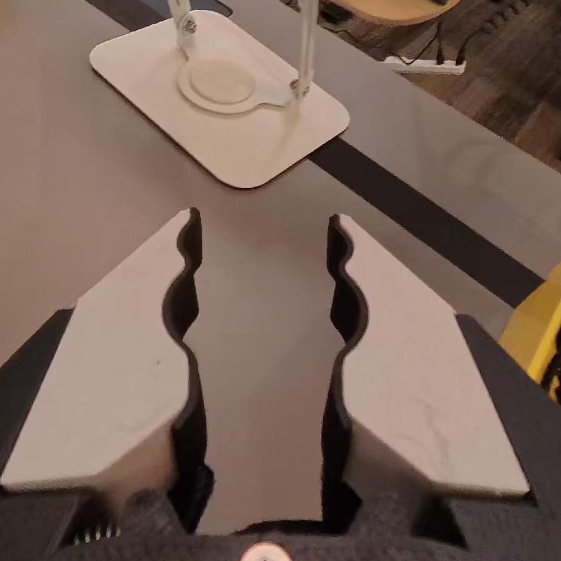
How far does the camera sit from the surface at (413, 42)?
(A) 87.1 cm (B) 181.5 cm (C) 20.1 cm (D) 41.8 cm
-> (B)
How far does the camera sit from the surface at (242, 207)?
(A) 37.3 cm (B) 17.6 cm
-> (A)
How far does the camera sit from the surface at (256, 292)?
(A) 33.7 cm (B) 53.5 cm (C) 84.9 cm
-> (A)
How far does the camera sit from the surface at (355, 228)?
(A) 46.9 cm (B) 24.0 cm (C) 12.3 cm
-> (C)
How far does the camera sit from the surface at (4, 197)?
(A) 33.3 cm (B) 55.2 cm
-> (A)
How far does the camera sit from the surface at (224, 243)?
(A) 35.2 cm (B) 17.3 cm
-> (A)
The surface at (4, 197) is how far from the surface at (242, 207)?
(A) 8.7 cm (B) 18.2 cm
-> (B)
